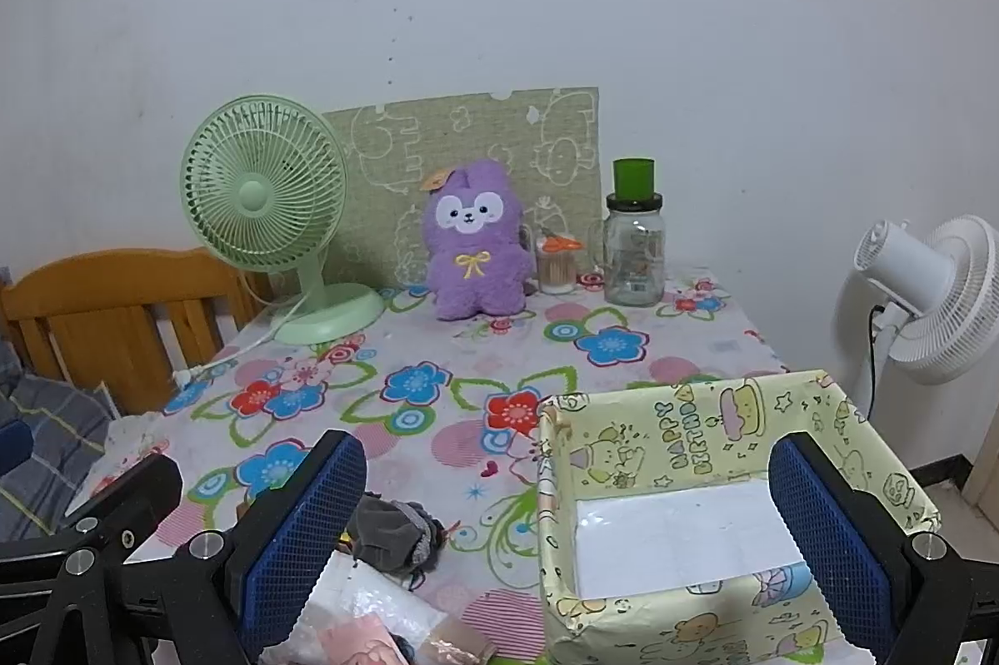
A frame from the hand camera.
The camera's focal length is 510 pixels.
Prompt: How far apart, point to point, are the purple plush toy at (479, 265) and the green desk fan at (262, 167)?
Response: approx. 297 mm

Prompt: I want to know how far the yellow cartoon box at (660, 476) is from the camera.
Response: approx. 332 mm

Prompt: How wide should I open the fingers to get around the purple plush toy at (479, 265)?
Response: approx. 123 mm

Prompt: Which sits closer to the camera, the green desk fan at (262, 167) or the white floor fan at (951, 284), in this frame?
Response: the green desk fan

